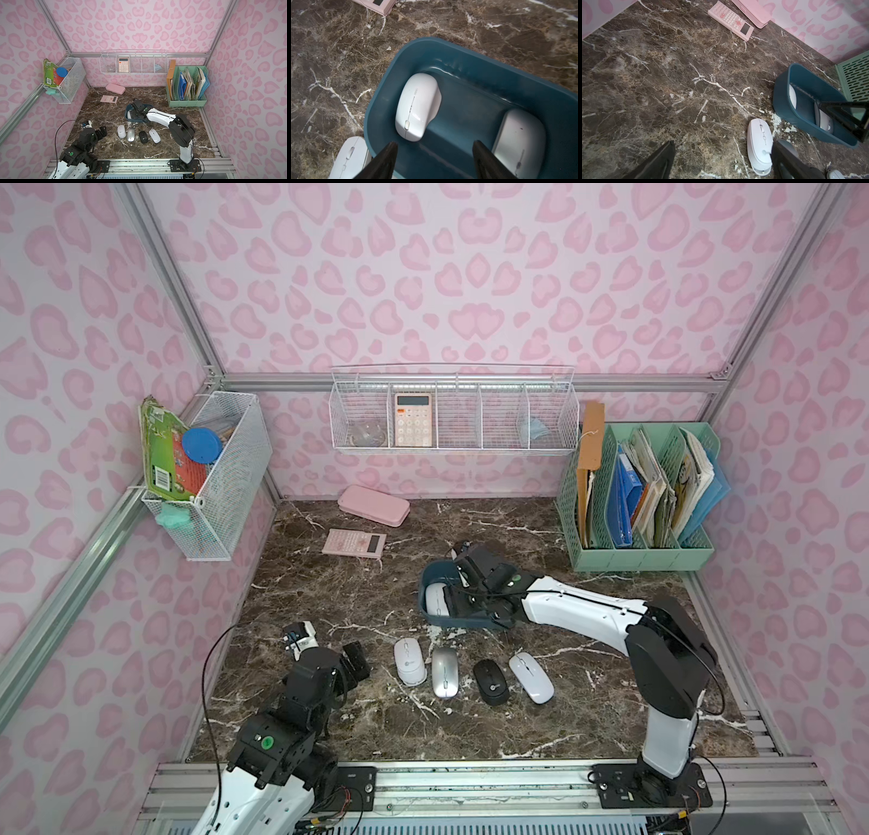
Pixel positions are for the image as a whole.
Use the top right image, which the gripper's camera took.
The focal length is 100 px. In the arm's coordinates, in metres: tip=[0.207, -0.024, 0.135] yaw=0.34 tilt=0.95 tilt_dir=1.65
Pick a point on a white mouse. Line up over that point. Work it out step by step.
White mouse: at (759, 145)
Going straight down, the gripper lands at: (701, 142)
Gap right in the image ≈ 0.117 m
Gap up in the image ≈ -0.006 m
Image right, in the arm's axes = (cos(yaw), sin(yaw)) = (cos(0.34), sin(0.34)) = (0.943, 0.333)
Image up, in the arm's axes = (-sin(yaw), cos(yaw)) = (-0.333, 0.943)
Move = gap right × image right + gap up × image up = 0.117 × (0.943, 0.333) + (-0.006) × (-0.333, 0.943) = (0.112, 0.033) m
Goal = tip + move = (0.207, -0.024) + (0.112, 0.033) = (0.319, 0.009) m
Length of the move = √(0.112² + 0.033²) = 0.117 m
Lined up before moving (within 0.02 m)? 0.117 ≥ 0.02, so no
